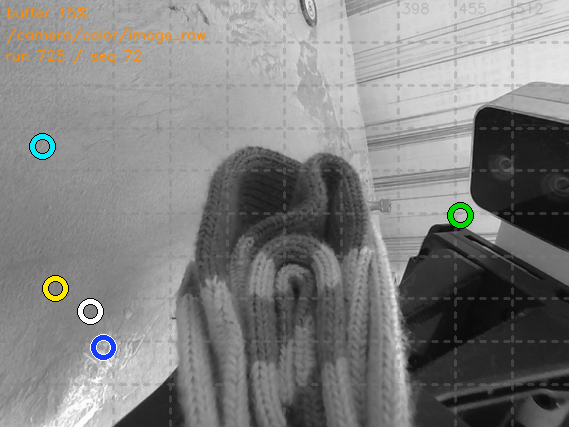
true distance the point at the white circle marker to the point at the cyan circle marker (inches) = 2.6
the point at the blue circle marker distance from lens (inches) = 5.5
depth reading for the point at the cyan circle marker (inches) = 4.9
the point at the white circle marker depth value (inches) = 5.3
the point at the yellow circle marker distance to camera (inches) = 4.9
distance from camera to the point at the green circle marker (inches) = 23.0
